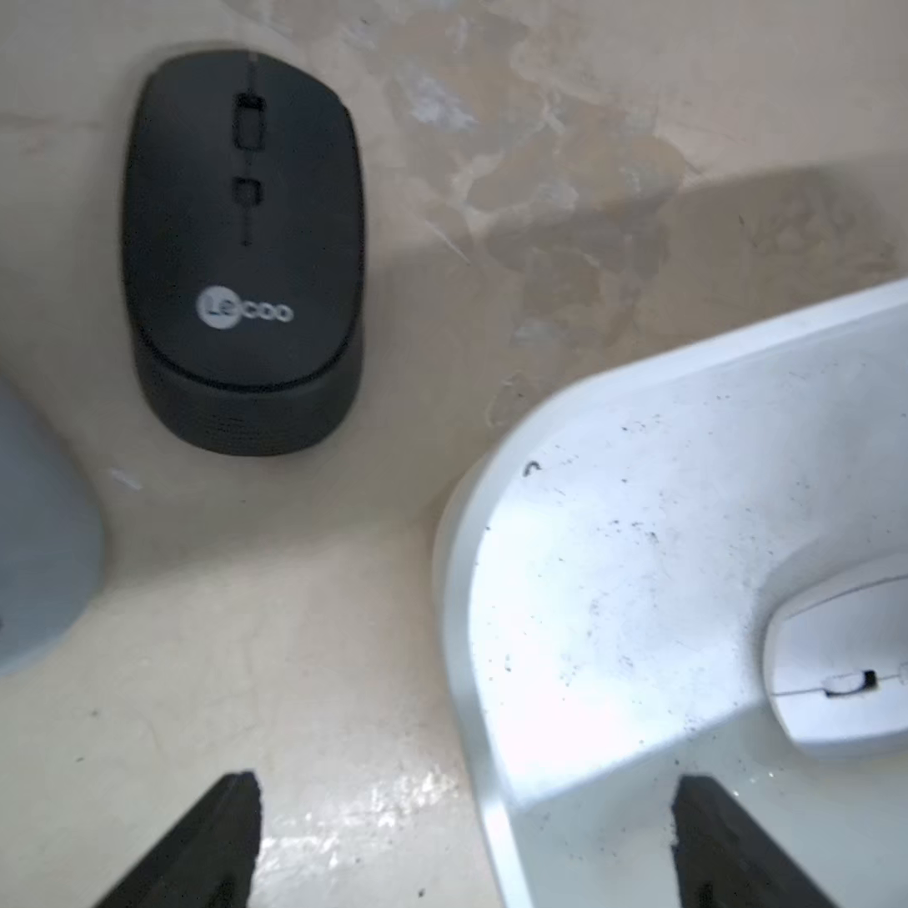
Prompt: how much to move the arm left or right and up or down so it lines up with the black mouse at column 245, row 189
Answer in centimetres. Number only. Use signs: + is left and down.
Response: (5, -9)

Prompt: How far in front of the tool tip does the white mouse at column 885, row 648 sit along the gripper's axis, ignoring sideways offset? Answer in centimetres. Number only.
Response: 9

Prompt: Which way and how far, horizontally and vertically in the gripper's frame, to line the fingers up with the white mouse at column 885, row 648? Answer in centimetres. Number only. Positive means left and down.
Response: (-14, 5)

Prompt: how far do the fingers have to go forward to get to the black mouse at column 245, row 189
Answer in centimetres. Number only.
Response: 9

